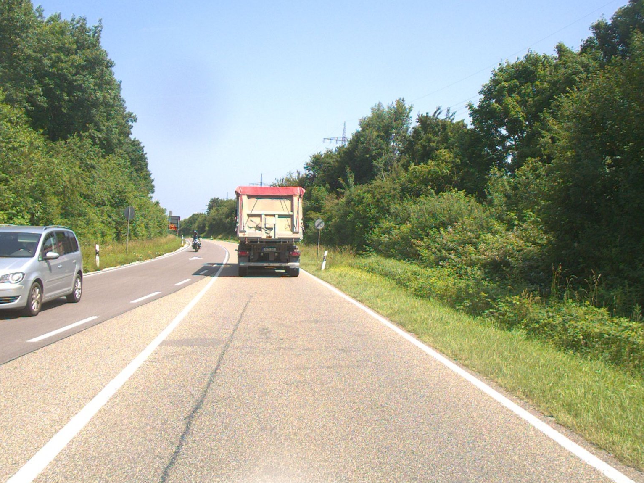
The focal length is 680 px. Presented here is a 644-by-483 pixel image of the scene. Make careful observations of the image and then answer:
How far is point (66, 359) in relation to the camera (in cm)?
845

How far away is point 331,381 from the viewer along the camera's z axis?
750 cm

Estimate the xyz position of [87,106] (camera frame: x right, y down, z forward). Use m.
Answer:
(-21.01, -11.45, 59.99)

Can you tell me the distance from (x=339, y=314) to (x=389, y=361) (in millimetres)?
5477

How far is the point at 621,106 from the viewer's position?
16225 mm

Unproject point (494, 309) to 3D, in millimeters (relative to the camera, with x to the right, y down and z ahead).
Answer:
(3763, 1410, 14985)

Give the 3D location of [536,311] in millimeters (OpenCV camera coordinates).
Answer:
(3946, 1220, 12635)

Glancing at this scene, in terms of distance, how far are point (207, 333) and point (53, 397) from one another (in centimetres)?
452

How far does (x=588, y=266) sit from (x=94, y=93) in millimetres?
52391

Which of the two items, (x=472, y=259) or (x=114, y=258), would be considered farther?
(x=114, y=258)

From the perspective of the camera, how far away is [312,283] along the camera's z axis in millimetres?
23787

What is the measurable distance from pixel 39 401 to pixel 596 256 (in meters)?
13.4

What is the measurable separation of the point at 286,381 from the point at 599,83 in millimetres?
11259

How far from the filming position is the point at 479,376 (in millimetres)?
8004

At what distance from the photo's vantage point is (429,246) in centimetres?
3044

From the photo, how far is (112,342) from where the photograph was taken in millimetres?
9913

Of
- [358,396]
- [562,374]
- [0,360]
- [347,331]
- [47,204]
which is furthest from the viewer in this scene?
[47,204]

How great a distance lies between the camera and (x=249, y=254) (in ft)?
84.3

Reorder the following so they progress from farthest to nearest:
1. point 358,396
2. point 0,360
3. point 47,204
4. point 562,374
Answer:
point 47,204
point 0,360
point 562,374
point 358,396

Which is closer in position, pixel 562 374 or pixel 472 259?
pixel 562 374

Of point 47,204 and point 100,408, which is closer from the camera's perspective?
point 100,408

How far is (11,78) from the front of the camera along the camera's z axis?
44.3 metres

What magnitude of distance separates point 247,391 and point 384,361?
2320 millimetres
